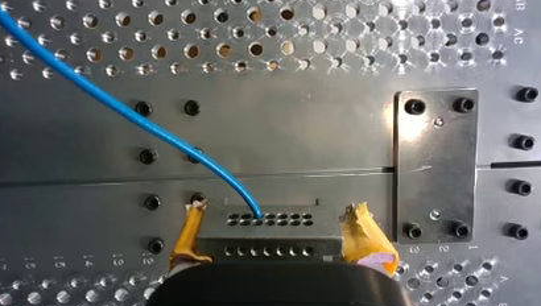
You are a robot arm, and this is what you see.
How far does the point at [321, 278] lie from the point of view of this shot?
80 mm
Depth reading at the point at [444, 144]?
253 mm
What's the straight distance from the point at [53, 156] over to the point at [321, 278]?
233 mm
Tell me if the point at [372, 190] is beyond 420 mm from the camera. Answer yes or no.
no
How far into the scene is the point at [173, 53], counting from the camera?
249 mm
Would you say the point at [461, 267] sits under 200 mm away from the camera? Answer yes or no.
no
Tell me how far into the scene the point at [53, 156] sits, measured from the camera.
257 mm
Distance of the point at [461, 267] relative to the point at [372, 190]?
82 mm
